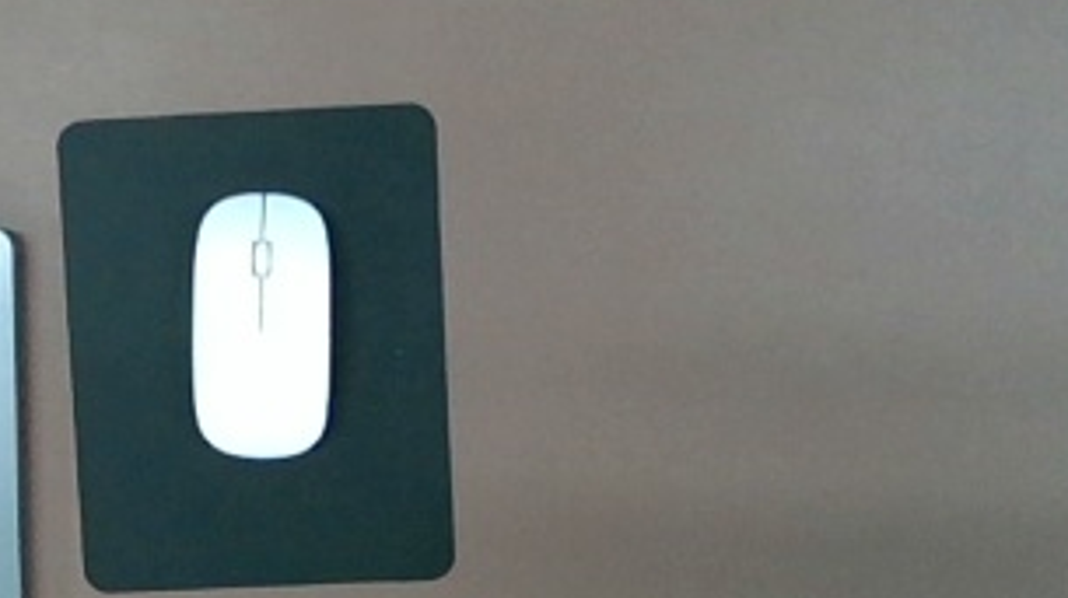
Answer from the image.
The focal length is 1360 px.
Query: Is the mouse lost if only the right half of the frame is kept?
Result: yes
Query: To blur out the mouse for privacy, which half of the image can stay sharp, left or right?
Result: right
